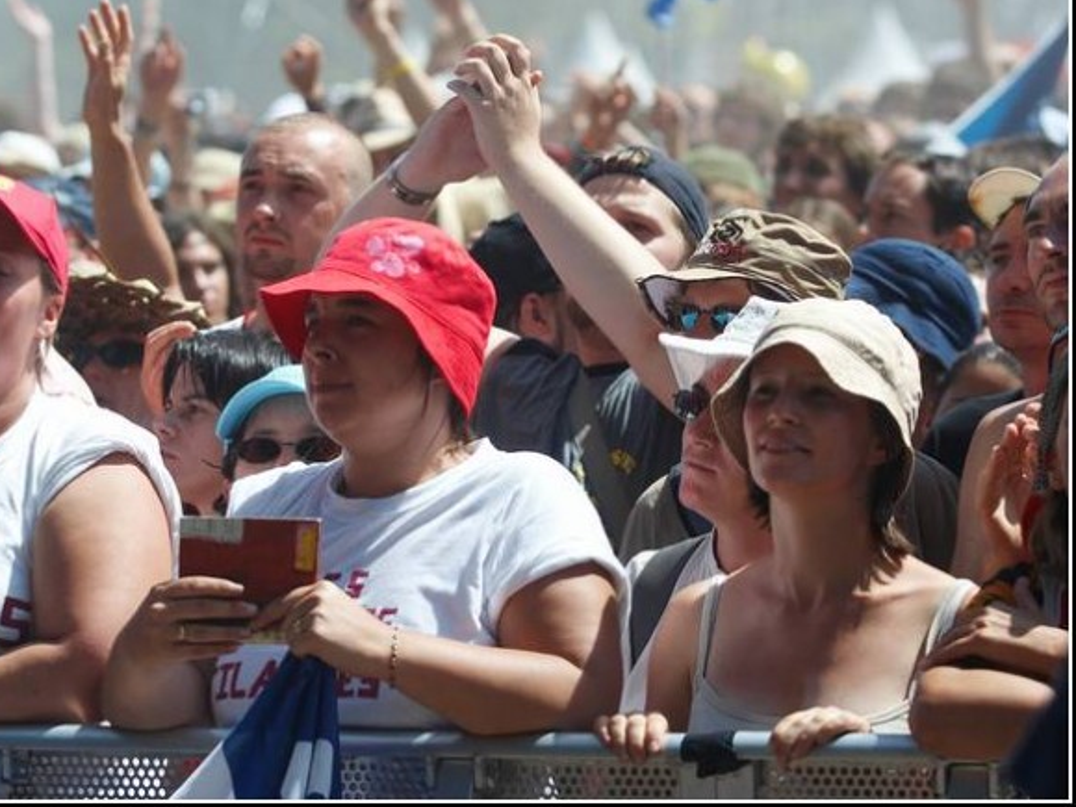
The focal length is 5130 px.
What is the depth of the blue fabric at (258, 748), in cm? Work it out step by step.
Endpoints: (171, 794), (341, 794)
True span ≈ 26.5 cm
Span in the image = 341 − 171 = 170 px
Distance from the camera = focal length × true span ÷ span in the image = 5130 × 26.5 ÷ 170 = 799.7 cm
